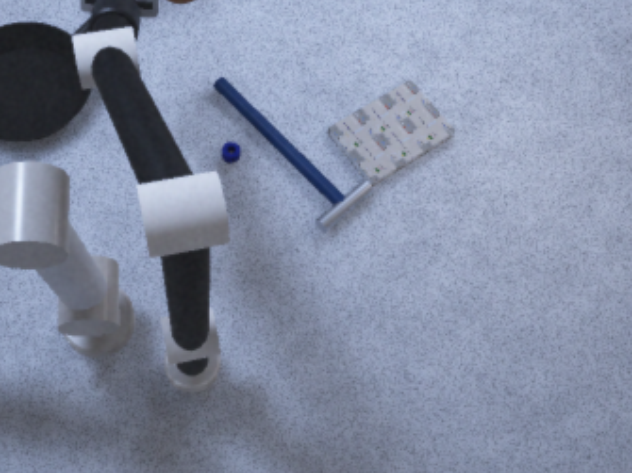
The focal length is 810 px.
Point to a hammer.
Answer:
(299, 161)

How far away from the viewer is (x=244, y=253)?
4.258 feet

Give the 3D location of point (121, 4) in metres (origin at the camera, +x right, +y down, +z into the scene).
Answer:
(-0.239, -0.284, 0.961)

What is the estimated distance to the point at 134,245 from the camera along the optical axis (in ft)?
4.199

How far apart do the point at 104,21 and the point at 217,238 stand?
15.81 inches

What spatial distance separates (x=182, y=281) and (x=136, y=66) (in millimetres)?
271

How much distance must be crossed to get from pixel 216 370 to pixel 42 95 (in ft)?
1.870

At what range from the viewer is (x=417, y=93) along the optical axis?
1.429m

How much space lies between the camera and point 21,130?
1326 mm

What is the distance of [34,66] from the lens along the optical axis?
1.376 m

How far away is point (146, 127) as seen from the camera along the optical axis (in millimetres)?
750

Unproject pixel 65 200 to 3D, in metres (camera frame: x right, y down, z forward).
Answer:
(-0.268, -0.038, 0.846)

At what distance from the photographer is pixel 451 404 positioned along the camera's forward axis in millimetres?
1249

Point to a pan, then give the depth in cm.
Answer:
(19, 81), 136.1 cm

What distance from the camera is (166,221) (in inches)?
25.71
